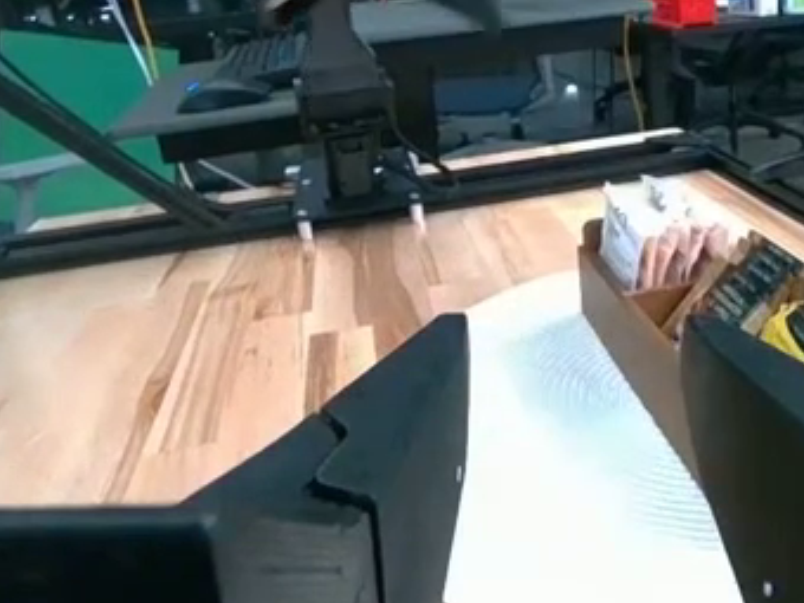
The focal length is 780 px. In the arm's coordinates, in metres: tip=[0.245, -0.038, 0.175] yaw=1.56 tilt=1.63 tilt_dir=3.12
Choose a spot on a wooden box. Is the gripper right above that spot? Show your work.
Wooden box: pixel (639, 334)
Where the gripper would land: below the picture
Offset right in the picture: about 0.044 m
Offset up in the picture: about 0.288 m
Picture right, in the arm's axes = (cos(yaw), sin(yaw)) = (cos(1.56), sin(1.56)) = (0.011, 1.000)
Picture up, in the arm's axes = (-sin(yaw), cos(yaw)) = (-1.000, 0.011)
Move = offset right * picture right + offset up * picture up = 0.044 * (0.011, 1.000) + 0.288 * (-1.000, 0.011) = (-0.288, 0.047) m
New position = tip + move = (0.245, -0.038) + (-0.288, 0.047) = (-0.043, 0.009) m
Length of the move = sqrt((-0.288)^2 + 0.047^2) = 0.292 m
Lined up (within 0.02 m)? 0.292 >= 0.02, so no
